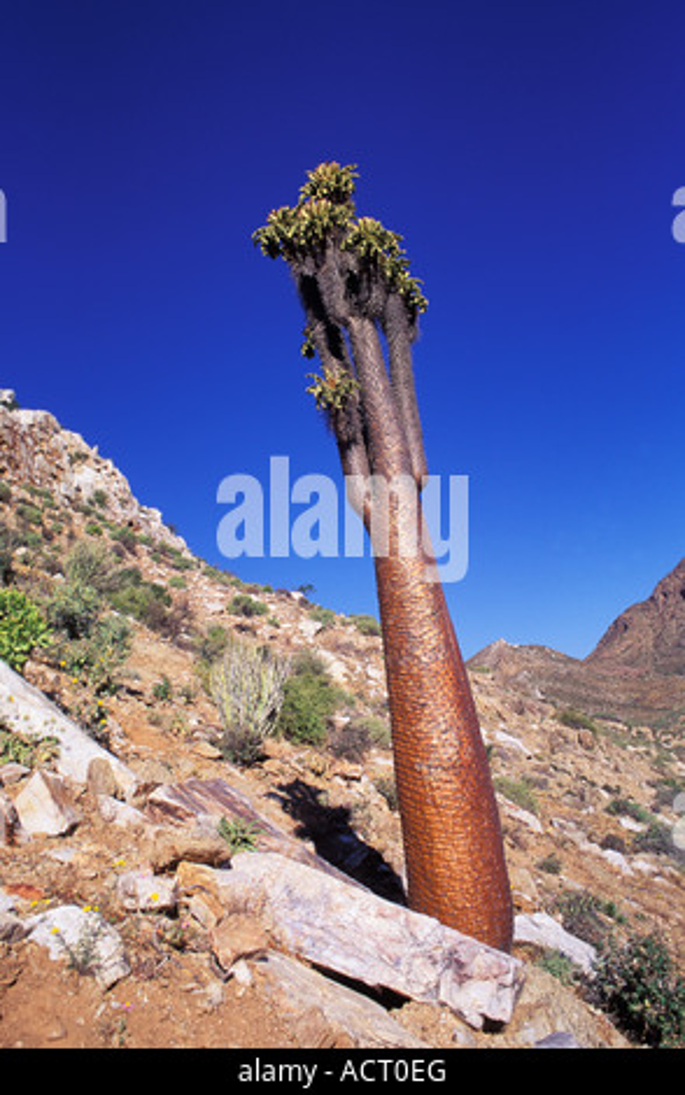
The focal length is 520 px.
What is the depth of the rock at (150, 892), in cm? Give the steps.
Edges: (116, 892), (177, 892)
Physical size ≈ 37.7 cm
Size in pixels = 177 − 116 = 61 px
Distance from the camera = focal length × physical size / size in pixels = 520 × 37.7 / 61 = 321.4 cm
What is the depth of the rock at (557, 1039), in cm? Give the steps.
Edges: (534, 1045), (580, 1045)
Physical size ≈ 29.9 cm
Size in pixels = 580 − 534 = 46 px
Distance from the camera = focal length × physical size / size in pixels = 520 × 29.9 / 46 = 338.0 cm
